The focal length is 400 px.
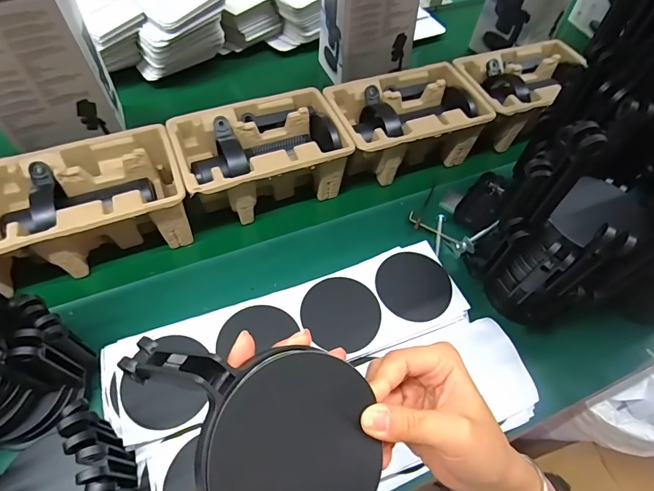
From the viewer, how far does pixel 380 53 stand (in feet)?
2.407

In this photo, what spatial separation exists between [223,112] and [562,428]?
822mm

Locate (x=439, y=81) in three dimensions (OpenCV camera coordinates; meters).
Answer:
(0.176, -0.258, 0.624)

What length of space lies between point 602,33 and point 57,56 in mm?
654

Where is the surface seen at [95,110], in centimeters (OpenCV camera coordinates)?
(-34.9, -20.3, 60.1)

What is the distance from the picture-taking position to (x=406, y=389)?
0.867 feet

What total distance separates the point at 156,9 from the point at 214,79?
0.498ft

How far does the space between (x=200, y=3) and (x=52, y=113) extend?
332mm

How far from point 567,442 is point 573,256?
581mm

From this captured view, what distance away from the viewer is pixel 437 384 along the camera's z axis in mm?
253

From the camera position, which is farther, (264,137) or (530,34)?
(530,34)

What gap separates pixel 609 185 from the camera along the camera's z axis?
1.380 ft

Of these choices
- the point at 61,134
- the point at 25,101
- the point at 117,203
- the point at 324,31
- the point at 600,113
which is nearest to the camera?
the point at 600,113

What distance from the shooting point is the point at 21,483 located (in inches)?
14.51

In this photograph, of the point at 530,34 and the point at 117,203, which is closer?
the point at 117,203

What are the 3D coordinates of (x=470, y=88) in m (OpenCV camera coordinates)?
(0.219, -0.240, 0.610)

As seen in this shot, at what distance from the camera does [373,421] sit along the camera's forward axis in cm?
21.8

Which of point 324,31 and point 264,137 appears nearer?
point 264,137

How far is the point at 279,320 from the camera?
18.40 inches

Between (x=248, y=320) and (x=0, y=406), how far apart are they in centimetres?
24.3

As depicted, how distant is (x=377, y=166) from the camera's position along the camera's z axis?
2.018 feet

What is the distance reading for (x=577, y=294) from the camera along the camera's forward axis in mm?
394

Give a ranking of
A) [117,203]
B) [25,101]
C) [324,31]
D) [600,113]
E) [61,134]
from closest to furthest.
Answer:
[600,113] → [117,203] → [25,101] → [61,134] → [324,31]
